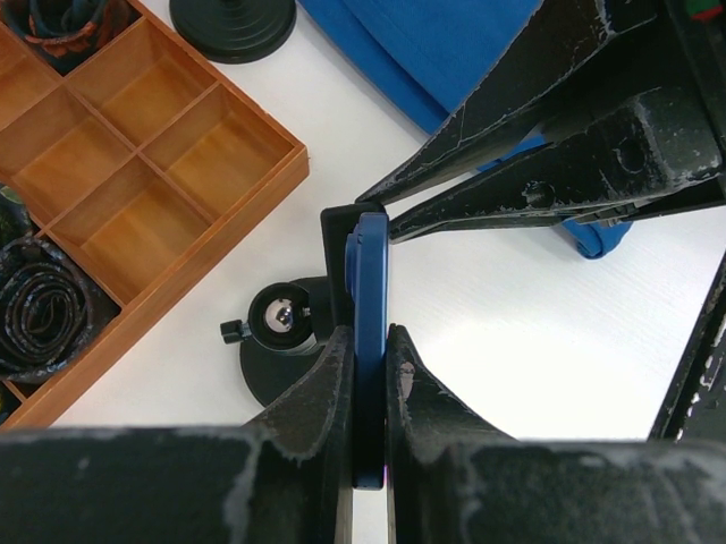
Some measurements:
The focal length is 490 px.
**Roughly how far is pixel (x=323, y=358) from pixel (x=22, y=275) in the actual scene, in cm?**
Close to 32 cm.

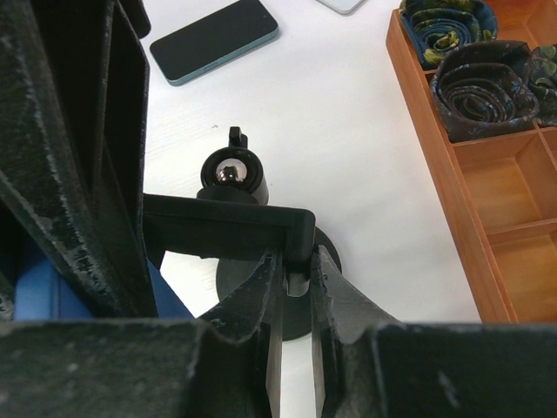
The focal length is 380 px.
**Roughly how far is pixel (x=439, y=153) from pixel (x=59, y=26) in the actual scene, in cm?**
Close to 32 cm.

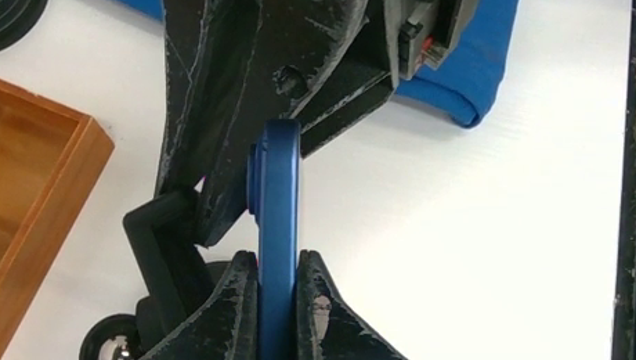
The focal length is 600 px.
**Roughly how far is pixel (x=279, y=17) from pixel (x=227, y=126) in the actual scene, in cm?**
Close to 5 cm.

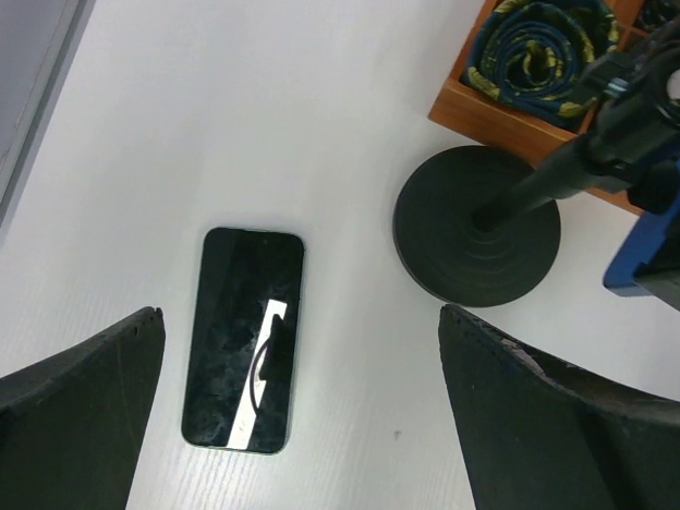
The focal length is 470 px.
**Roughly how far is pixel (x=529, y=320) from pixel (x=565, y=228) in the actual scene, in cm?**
Close to 7 cm.

